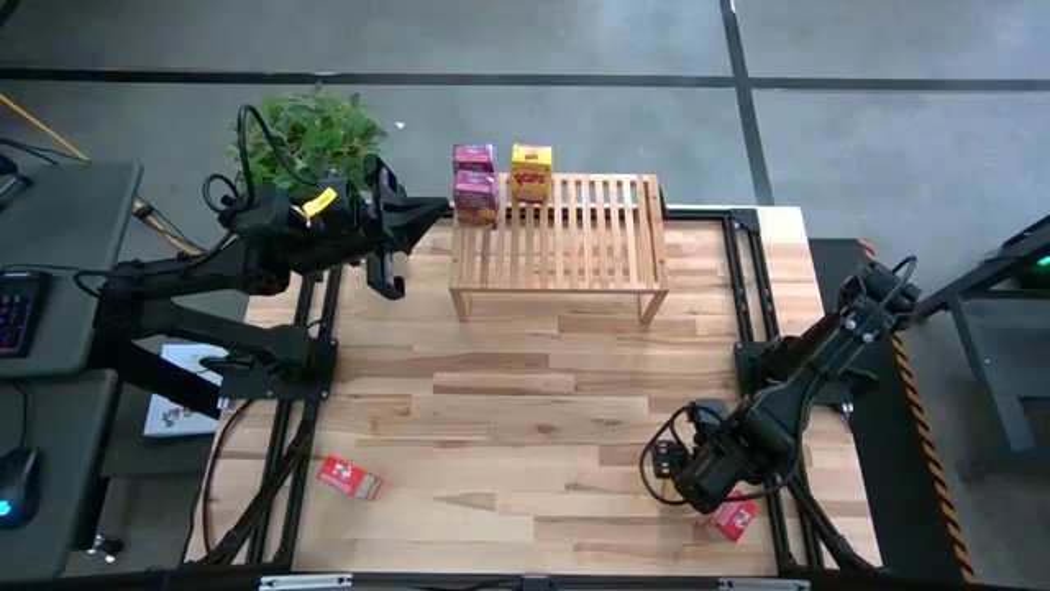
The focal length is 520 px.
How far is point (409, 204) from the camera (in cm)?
60.7
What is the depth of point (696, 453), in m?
0.774
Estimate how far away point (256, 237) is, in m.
0.555
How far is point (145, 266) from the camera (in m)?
0.659
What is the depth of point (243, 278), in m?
0.629
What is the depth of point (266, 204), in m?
0.549
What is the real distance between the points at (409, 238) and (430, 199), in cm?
5.5
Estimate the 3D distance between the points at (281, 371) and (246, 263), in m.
0.346
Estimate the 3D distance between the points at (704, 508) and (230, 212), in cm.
65.9
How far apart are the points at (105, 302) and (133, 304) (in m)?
0.067
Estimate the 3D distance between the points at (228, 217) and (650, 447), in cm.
63.5
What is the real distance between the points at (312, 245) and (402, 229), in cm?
10.7
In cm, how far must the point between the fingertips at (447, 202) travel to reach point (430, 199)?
1.9
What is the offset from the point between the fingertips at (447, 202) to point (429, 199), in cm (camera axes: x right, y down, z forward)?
-2.1, -0.4, -0.1
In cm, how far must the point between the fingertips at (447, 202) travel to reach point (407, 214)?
4.7
